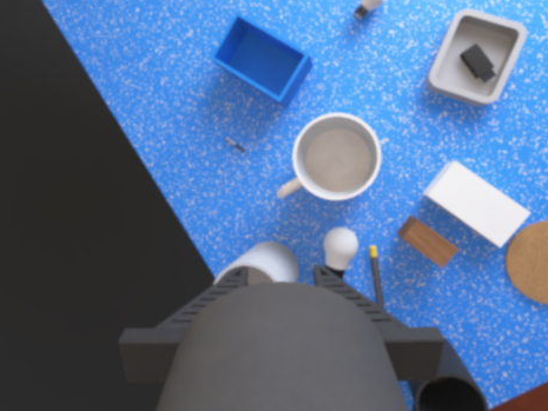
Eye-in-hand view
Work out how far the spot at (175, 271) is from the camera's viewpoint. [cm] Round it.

139 cm

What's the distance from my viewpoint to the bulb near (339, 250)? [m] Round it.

0.39 m

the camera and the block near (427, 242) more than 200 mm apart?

yes

